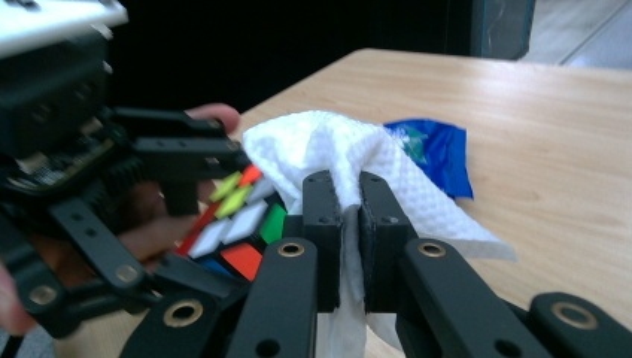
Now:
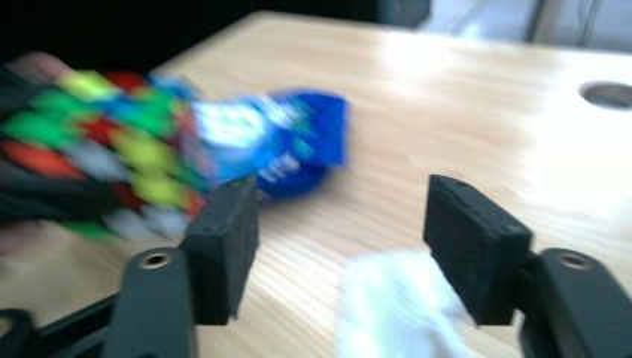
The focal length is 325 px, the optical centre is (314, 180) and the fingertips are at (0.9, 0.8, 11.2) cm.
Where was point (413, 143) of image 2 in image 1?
[534, 175]
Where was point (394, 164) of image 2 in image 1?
[518, 198]
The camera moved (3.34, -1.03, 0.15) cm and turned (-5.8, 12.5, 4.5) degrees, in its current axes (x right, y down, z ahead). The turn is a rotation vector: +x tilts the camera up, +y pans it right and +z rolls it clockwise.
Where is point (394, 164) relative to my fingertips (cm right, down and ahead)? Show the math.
Match in image 1: (518, 198)
Lens distortion: small
Corrected for the turn = (518, 198) rotated by (5.8, -12.5, -4.5) degrees = (430, 153)
Shift in x = 430 - 394 = 36 px
Pixels from centre = 430 - 314 = 116 px
Depth = (focal length * move right - pixels from centre * move ahead) / shift = (325 * 3.34 - 116 * 0.15) / 36 = (1085.5 - 17.4) / 36 = 1068.1 / 36 = 29.7 cm
Right of the camera = (x - centre x) * depth / focal length = (394 - 314) * 29.7 / 325 = 7.3 cm
Down from the camera = (y - centre y) * depth / focal length = (164 - 180) * 29.7 / 325 = -1.5 cm
Offset = (right, down, depth) - fingertips = (7.3, -1.5, 29.7) - (0.9, 0.8, 11.2) = (6.4, -2.3, 18.5) cm
Would closing now pinch that exact spot? no
